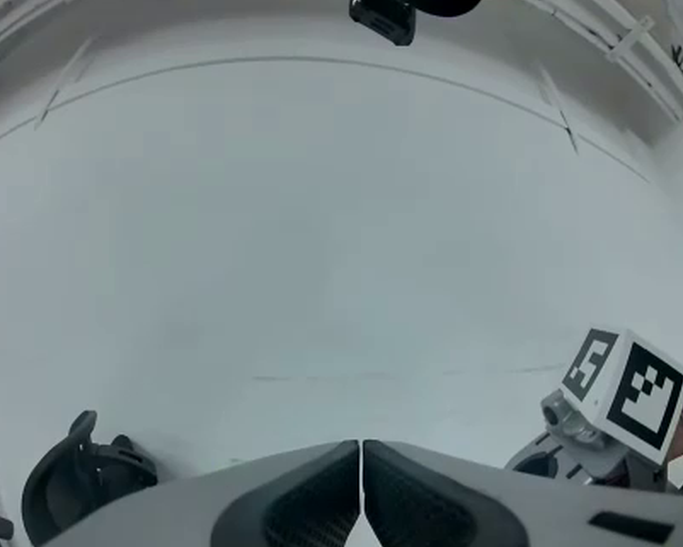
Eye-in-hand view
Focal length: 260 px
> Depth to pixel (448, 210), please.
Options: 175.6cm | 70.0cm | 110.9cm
70.0cm
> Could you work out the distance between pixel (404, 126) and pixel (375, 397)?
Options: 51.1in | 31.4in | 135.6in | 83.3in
31.4in
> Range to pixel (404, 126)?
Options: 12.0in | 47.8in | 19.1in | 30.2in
30.2in
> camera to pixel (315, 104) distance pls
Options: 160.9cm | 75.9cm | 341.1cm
75.9cm
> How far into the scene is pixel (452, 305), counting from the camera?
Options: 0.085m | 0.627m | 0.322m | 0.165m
0.627m
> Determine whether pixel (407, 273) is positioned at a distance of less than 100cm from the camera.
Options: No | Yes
Yes
